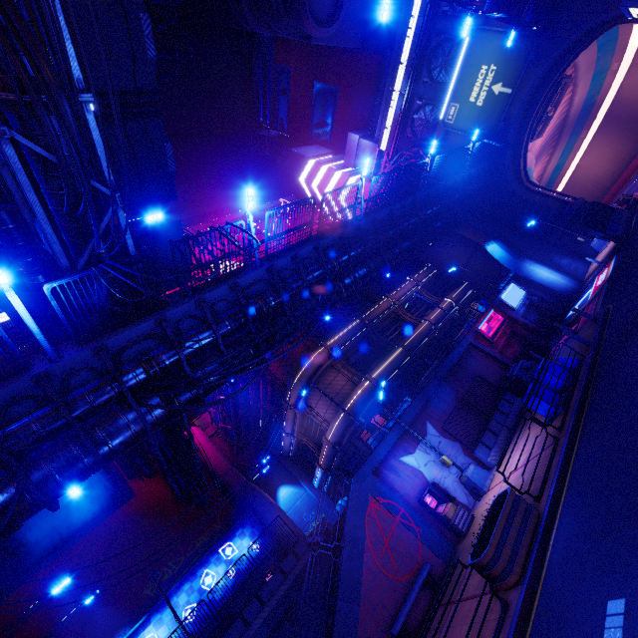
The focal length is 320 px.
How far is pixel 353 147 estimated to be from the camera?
42125mm

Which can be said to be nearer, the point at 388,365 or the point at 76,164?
the point at 76,164

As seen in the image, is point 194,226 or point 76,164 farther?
point 194,226

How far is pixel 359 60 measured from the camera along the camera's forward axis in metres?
43.8

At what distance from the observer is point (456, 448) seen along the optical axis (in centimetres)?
1623

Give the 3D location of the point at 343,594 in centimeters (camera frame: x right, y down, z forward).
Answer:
(87, 977, 1130)

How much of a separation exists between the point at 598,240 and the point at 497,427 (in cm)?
2193

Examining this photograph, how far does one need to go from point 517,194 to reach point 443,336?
15.7m

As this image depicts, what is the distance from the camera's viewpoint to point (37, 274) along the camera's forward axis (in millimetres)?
12211

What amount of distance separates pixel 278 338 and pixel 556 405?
36.1 ft

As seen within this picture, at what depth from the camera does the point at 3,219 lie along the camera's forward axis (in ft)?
35.2

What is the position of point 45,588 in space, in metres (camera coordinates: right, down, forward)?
(-17.34, 17.09, 20.22)

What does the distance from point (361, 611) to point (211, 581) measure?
14712 millimetres

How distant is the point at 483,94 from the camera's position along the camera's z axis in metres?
28.8

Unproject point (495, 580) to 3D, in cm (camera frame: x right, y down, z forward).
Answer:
(419, 620, 755)

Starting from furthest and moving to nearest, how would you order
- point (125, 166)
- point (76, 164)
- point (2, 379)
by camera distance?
1. point (2, 379)
2. point (76, 164)
3. point (125, 166)

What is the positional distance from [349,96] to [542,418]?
5022 cm

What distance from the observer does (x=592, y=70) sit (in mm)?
35250

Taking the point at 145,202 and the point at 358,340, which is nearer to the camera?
the point at 145,202

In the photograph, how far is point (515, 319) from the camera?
2428cm

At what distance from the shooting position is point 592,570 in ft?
19.1

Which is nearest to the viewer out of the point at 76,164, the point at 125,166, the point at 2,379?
the point at 125,166

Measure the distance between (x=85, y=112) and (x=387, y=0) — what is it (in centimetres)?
1143
